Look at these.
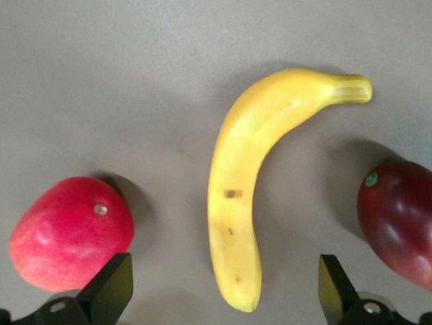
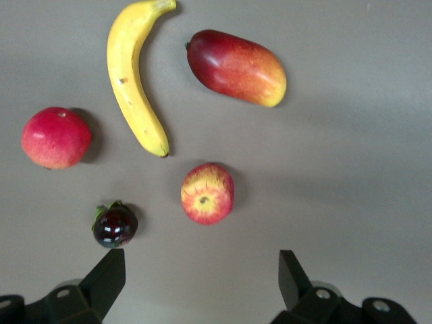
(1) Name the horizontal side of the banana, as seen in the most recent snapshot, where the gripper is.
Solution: right
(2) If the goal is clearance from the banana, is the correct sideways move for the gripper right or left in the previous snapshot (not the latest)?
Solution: left
